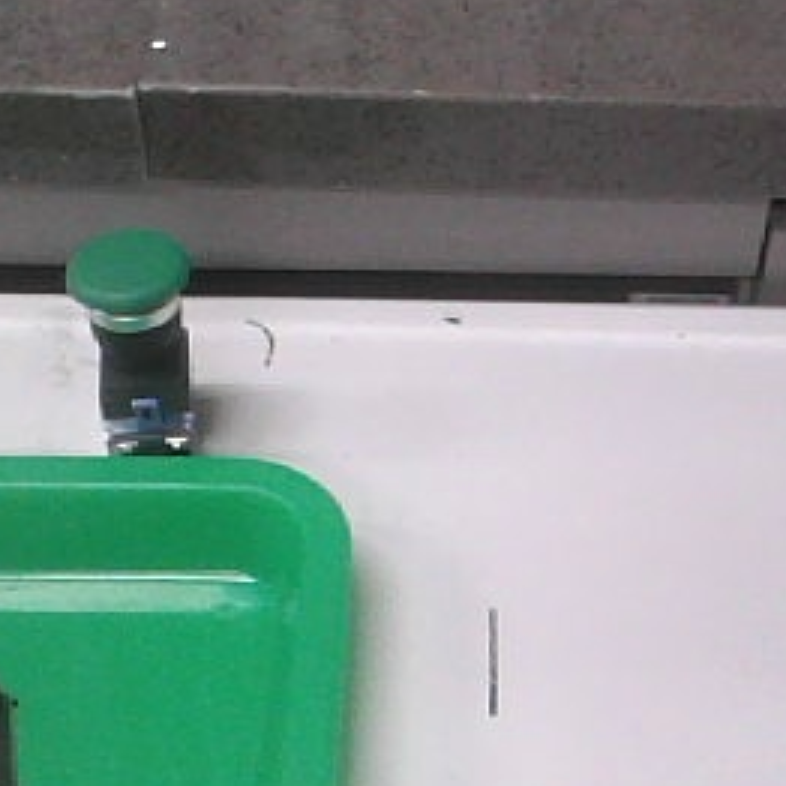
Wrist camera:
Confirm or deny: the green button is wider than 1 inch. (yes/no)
yes
